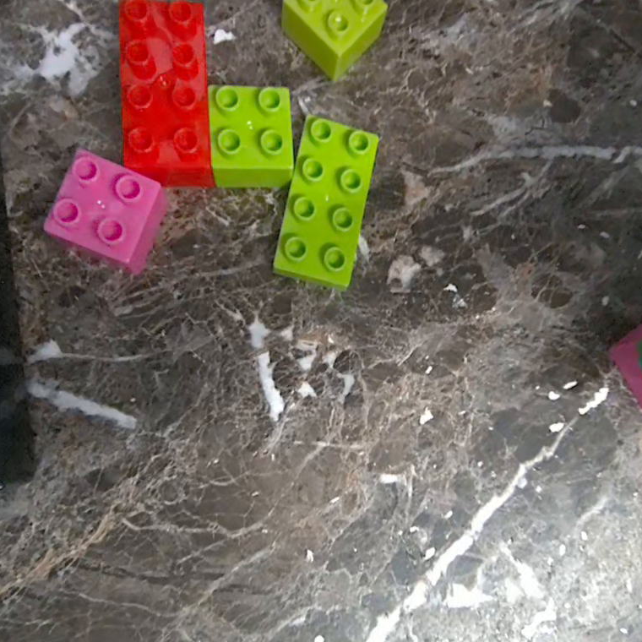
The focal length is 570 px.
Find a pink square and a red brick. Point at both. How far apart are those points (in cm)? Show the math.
Pink square: at (102, 209), depth ≈ 20.8 cm
Red brick: at (165, 90), depth ≈ 21.7 cm
Difference in the image plane ≈ 4.9 cm
Depth difference = 21.7 - 20.8 = 0.9 cm
Straight-line distance = √(difference in the image plane² + depth difference²) = √(4.9² + 0.9²) = 5.0 cm
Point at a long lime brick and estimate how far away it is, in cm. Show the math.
Position in the image: (324, 238)
Opposite edges: (310, 281), (342, 125)
Size in pixels = √((342 - 310)² + (281 - 125)²) = 159 px
Physical size ≈ 6.4 cm
Depth = focal length · physical size / size in pixels = 570 · 6.4 / 159 = 22.9 cm
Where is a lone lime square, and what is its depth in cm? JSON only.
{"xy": [332, 13], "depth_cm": 23.1}
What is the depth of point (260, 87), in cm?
24.5
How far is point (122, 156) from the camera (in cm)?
23.1
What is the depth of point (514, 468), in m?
0.248
